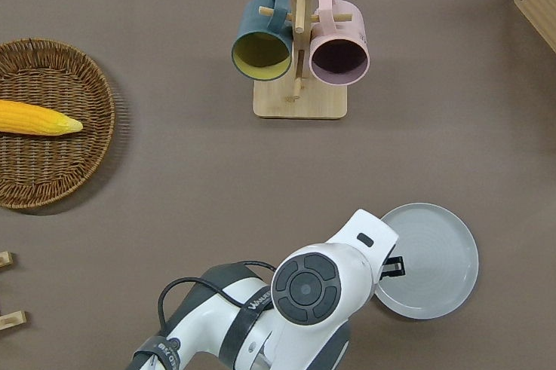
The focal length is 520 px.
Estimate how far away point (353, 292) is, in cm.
53.1
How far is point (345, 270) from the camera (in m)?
0.524
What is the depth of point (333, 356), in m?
0.541
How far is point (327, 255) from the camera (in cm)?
52.5
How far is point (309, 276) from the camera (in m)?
0.509
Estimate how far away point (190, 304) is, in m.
0.556
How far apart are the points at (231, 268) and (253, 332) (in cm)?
8.1
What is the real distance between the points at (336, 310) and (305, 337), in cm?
4.1
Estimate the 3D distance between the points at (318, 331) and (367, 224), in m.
0.179
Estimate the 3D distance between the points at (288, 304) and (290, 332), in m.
0.030
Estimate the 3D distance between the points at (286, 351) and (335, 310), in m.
0.071
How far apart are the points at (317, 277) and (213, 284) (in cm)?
13.3
